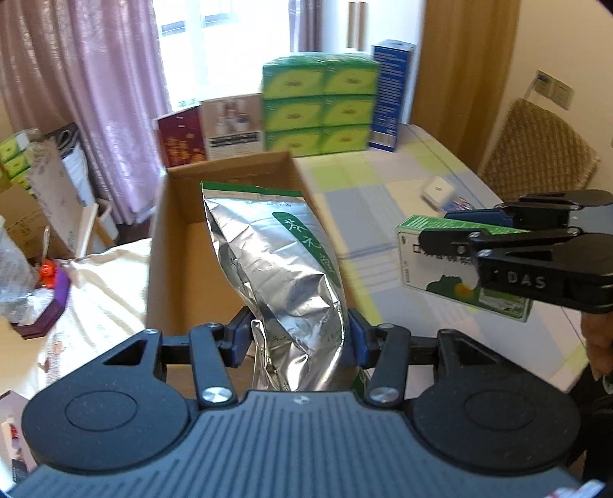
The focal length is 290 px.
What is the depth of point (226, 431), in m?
0.05
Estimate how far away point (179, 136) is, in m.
0.54
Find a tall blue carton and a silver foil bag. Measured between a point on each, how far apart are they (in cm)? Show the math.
Tall blue carton: at (392, 54), depth ≈ 52.1 cm
Silver foil bag: at (273, 249), depth ≈ 14.0 cm
Difference across the image ≈ 48.6 cm
Depth difference = 52.1 − 14.0 = 38.1 cm
Distance = √(difference across the image² + depth difference²) = √(48.6² + 38.1²) = 61.8 cm
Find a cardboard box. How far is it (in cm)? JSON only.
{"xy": [450, 277], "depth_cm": 18.2}
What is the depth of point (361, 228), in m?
0.52
